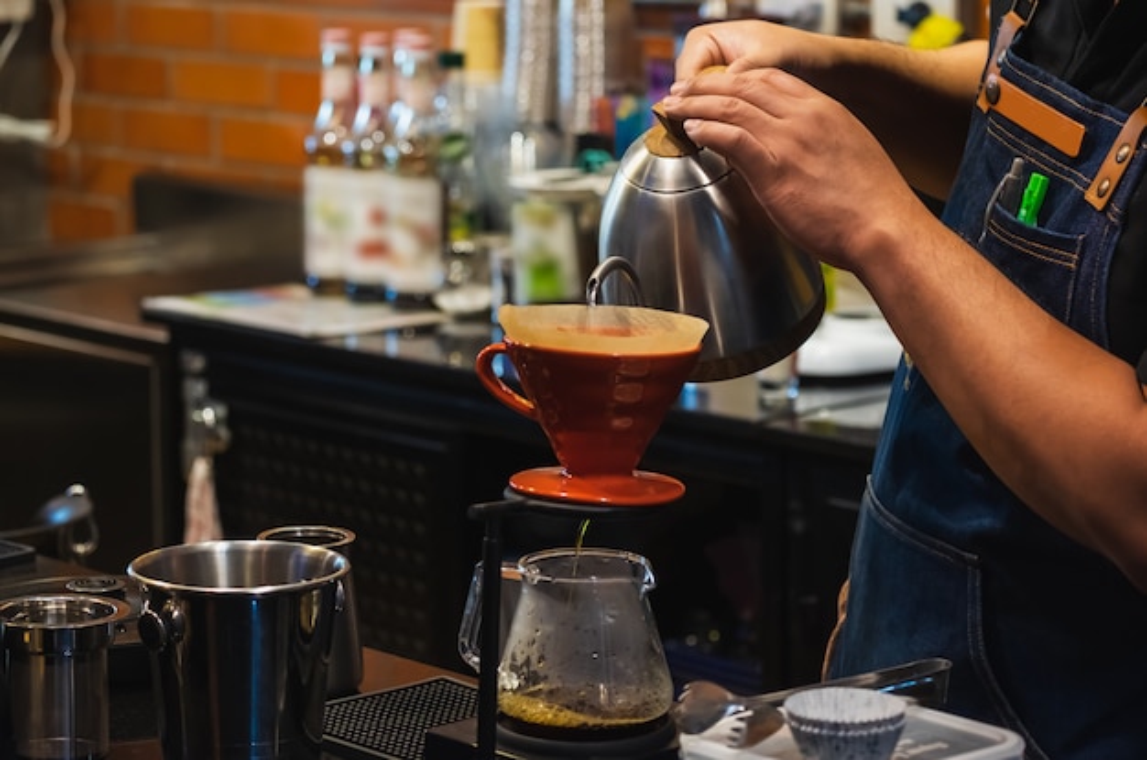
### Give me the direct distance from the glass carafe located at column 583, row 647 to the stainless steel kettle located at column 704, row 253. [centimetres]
about 35.6 centimetres

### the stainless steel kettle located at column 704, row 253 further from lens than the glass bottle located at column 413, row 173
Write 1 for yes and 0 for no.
0

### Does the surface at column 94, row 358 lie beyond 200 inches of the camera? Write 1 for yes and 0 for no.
0

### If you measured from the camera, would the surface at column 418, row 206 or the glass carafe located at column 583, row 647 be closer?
the glass carafe located at column 583, row 647

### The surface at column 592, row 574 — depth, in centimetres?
about 181.0 centimetres

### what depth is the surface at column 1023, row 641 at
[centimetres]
about 200.9 centimetres

